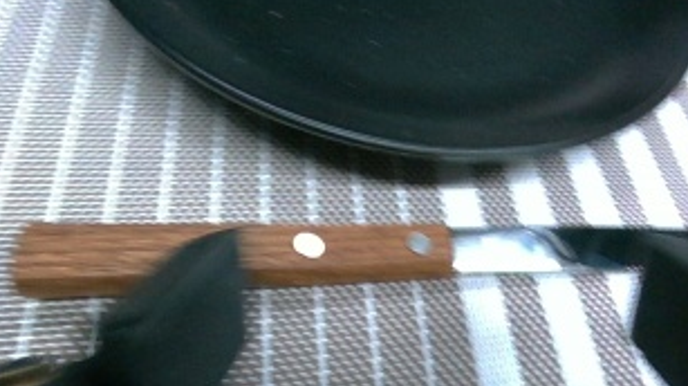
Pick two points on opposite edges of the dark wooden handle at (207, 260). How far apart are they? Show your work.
Actual size ≈ 9.6 cm
Edges: (14, 260), (451, 260)
Size in pixels = 451 - 14 = 437 px
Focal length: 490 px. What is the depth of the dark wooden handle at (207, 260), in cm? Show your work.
Depth = focal length * actual size / size in pixels = 490 * 9.6 / 437 = 10.8 cm
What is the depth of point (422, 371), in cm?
11.8
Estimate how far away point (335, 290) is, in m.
0.123
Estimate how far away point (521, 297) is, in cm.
13.2
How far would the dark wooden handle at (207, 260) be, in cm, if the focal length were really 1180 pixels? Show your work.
Depth = focal length * actual size / size in pixels = 1180 * 9.6 / 437 = 25.9 cm
